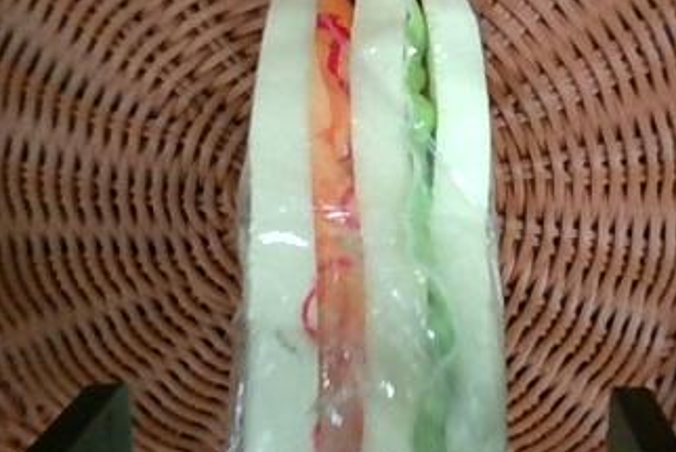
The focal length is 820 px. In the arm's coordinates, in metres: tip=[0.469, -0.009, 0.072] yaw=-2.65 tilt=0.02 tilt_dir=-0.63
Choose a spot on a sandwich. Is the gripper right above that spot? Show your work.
Sandwich: pixel (366, 318)
Where the gripper would land: (375, 400)
Error right in the image: about 0.001 m
Error up in the image: about 0.022 m
Image right, in the arm's axes = (cos(yaw), sin(yaw)) = (cos(-2.65), sin(-2.65)) = (-0.882, -0.472)
Image up, in the arm's axes = (-sin(yaw), cos(yaw)) = (0.472, -0.882)
Move = error right * image right + error up * image up = 0.001 * (-0.882, -0.472) + 0.022 * (0.472, -0.882) = (0.010, -0.020) m
Goal = tip + move = (0.469, -0.009) + (0.010, -0.020) = (0.479, -0.029) m
Length of the move = sqrt(0.010^2 + (-0.020)^2) = 0.022 m
Lined up (within 0.02 m)? 0.022 >= 0.02, so no
